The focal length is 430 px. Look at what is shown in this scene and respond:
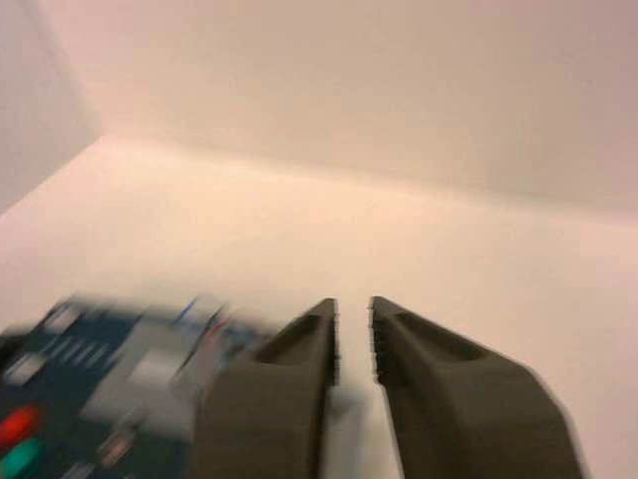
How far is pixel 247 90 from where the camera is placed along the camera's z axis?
0.634 meters

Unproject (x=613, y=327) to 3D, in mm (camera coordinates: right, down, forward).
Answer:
(320, 96, 448)

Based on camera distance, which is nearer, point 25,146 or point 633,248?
point 633,248

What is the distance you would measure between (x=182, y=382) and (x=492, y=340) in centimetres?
32.2

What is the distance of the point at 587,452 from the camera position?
366 mm

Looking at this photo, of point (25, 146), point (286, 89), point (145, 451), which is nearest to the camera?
point (145, 451)

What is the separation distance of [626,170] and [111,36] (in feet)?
2.487

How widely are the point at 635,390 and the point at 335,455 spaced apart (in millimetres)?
306

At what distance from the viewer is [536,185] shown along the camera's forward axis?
0.544m

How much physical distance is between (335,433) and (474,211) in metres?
0.387

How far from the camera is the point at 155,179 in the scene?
761 millimetres

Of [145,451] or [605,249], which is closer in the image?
[145,451]

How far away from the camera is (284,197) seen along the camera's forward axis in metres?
0.682

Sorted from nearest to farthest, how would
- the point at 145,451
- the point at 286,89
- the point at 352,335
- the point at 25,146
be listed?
the point at 145,451 < the point at 352,335 < the point at 286,89 < the point at 25,146

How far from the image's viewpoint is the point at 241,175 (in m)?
0.739

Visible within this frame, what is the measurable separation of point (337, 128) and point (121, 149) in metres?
0.478

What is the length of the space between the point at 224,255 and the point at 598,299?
47.8 cm

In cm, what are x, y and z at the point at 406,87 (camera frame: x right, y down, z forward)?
(11.0, -19.1, 52.8)

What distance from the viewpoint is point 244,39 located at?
578 mm

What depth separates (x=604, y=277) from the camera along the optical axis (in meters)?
0.492

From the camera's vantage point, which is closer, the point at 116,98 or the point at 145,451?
the point at 145,451

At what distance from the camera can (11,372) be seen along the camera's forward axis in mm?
411

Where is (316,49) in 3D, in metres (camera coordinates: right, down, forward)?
(-0.003, -0.244, 0.544)
